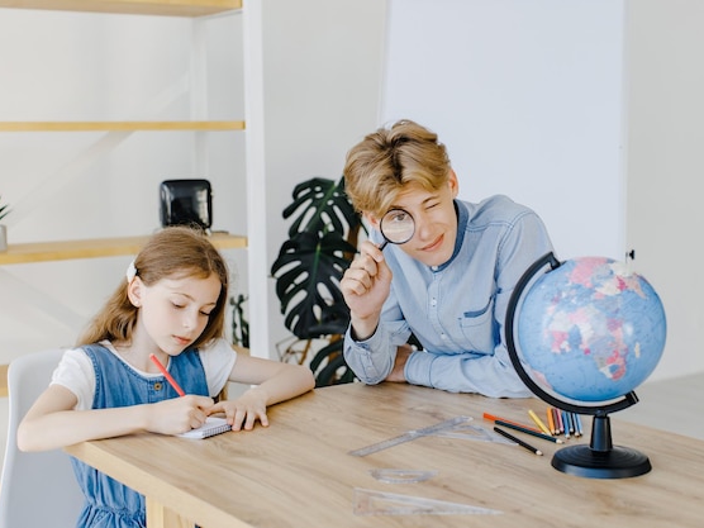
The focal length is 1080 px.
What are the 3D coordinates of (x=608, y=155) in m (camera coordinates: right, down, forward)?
(0.65, -0.28, 2.73)

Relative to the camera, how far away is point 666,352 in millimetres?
5553

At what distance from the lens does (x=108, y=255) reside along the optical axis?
3072 mm

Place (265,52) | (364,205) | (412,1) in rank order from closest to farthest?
1. (364,205)
2. (412,1)
3. (265,52)

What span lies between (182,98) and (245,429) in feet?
6.92

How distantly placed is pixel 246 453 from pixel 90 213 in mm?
2045

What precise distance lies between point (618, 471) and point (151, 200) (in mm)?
2468

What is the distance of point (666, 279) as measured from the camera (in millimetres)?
5518

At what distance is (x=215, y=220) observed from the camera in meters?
3.90

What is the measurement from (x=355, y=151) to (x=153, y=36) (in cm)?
182

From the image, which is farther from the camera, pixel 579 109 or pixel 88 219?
pixel 88 219

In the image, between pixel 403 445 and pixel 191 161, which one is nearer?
pixel 403 445

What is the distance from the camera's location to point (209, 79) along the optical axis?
12.7ft

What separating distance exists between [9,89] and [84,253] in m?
0.67

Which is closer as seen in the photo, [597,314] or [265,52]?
[597,314]

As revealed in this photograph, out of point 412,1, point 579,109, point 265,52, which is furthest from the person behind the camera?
point 265,52

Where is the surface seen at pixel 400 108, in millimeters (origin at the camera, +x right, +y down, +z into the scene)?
(152, -487, 3366)

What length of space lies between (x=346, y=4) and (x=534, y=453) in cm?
296

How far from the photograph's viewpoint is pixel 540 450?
5.43ft

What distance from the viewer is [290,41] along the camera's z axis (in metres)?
4.17

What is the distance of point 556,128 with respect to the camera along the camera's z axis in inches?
113

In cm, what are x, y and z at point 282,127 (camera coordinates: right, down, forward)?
(-27, -53, 415)

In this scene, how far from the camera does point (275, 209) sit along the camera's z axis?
4.18 meters
